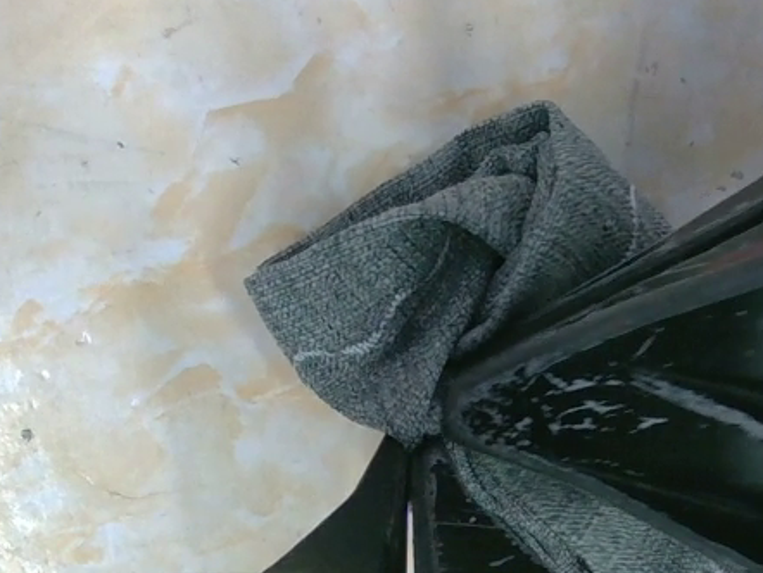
> Project the fingertip-to-cloth at (511, 218) vector onto the approach axis: how long is it (cm)?
Roughly 2.3 cm ahead of the tips.
> The cloth at (511, 218) on the left side of the tool? Write 1 for yes and 0 for no.
0
